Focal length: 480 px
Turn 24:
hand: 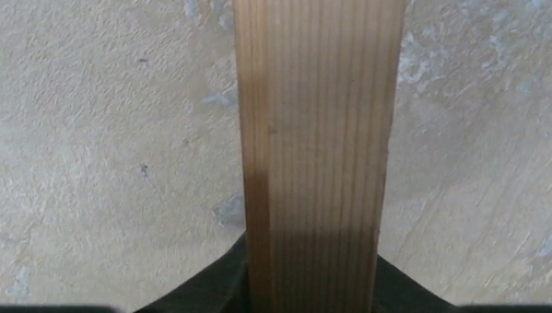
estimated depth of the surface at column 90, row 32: 4.7 inches
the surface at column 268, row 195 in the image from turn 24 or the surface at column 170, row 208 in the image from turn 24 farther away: The surface at column 170, row 208 in the image from turn 24
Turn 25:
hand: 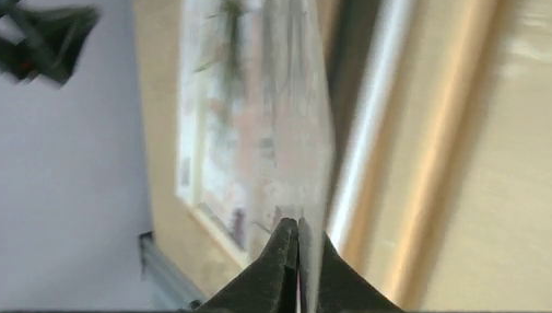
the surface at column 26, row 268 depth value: 28.7 inches
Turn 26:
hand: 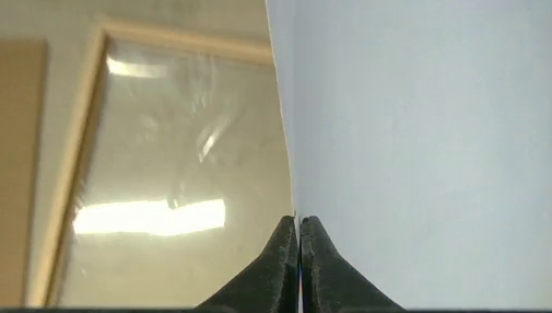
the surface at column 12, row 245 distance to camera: 20.7 inches
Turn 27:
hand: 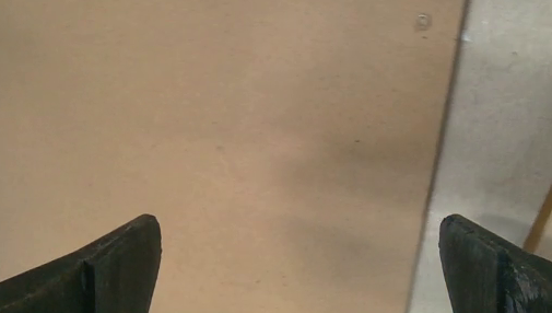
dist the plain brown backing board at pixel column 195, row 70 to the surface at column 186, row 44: 0.4 inches
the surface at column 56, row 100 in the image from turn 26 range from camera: 21.0 inches
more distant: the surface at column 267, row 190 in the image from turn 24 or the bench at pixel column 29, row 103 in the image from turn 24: The bench at pixel column 29, row 103 in the image from turn 24
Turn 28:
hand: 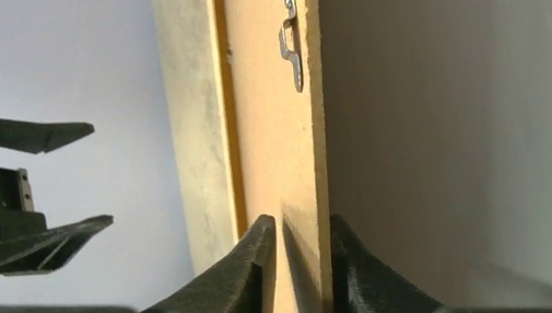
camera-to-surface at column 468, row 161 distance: 6.4 inches
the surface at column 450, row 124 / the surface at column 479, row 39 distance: 1.3 inches
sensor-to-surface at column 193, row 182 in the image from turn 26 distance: 19.7 inches
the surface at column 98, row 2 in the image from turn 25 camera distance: 26.6 inches
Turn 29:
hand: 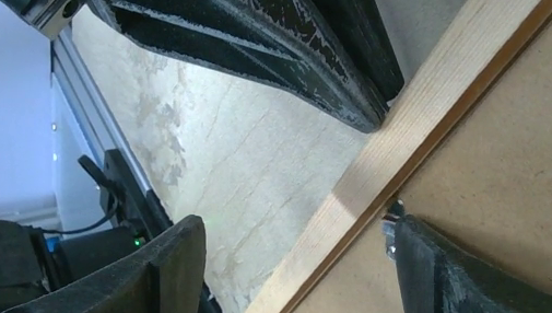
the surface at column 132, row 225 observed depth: 14.3 inches
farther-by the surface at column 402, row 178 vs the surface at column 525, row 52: 1.4 inches
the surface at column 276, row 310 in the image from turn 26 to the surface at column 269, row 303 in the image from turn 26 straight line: 0.1 inches
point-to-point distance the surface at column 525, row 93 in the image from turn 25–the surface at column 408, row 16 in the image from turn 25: 3.6 inches
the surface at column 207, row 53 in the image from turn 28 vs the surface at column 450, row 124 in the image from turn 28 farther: The surface at column 207, row 53 in the image from turn 28
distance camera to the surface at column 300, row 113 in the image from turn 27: 7.2 inches
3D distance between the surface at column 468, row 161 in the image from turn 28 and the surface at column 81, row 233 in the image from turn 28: 14.3 inches
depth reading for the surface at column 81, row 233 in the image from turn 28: 16.8 inches
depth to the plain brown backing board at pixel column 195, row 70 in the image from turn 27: 7.9 inches
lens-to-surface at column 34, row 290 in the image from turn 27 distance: 3.5 inches
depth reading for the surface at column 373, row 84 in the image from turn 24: 2.4 inches
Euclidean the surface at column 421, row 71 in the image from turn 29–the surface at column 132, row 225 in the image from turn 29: 11.3 inches
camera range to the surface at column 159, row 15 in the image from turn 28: 27.9 inches
